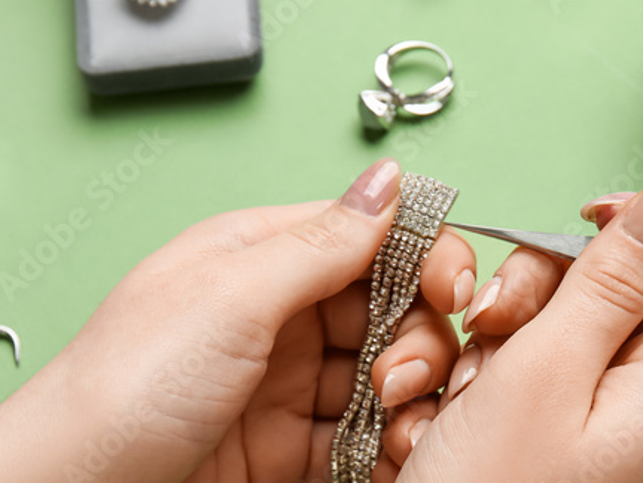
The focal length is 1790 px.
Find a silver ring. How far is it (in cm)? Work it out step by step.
Position in the image: (396, 97)
Opposite edges: (362, 117), (450, 57)
Size in the image = √((450 − 362)² + (117 − 57)²) = 107 px
Actual size ≈ 2.8 cm
Distance from the camera = focal length × actual size ÷ size in the image = 1790 × 2.8 ÷ 107 = 46.8 cm
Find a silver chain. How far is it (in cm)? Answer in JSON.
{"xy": [363, 442], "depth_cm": 42.4}
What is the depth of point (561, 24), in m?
0.477
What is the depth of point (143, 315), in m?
0.404
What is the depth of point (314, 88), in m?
0.475
